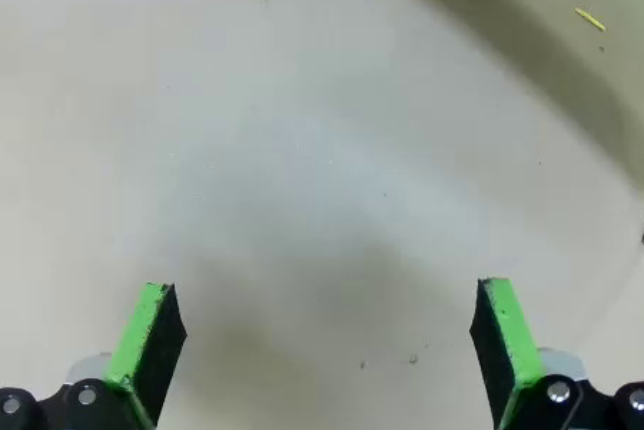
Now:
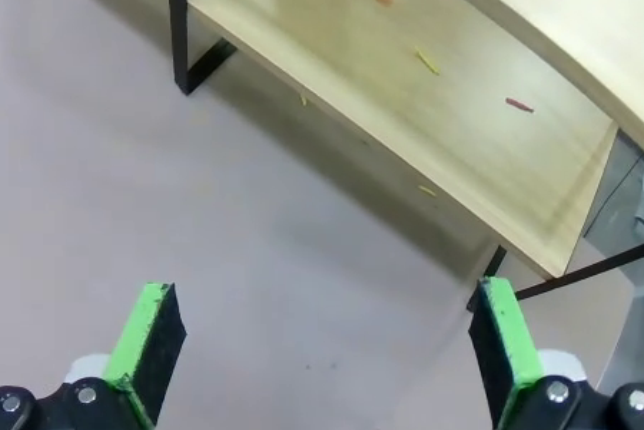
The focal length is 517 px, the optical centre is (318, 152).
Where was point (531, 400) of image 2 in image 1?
on the gripper
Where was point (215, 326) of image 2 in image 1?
[176, 288]
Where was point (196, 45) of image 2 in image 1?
out of view
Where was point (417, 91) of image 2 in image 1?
out of view
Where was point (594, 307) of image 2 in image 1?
out of view
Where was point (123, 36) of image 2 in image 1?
out of view
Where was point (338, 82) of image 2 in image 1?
out of view
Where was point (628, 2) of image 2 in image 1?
out of view
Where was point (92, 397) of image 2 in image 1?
on the gripper
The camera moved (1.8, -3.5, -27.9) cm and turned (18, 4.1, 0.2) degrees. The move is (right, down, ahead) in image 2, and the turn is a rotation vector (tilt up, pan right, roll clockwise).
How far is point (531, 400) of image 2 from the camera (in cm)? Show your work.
In image 1: it moves with the camera, so can't triangulate
Estimated depth ≈ 8.1 cm
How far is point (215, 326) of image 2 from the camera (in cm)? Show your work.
In image 1: (176, 288)
Lens distortion: too large to triangulate
Estimated depth ≈ 47.6 cm
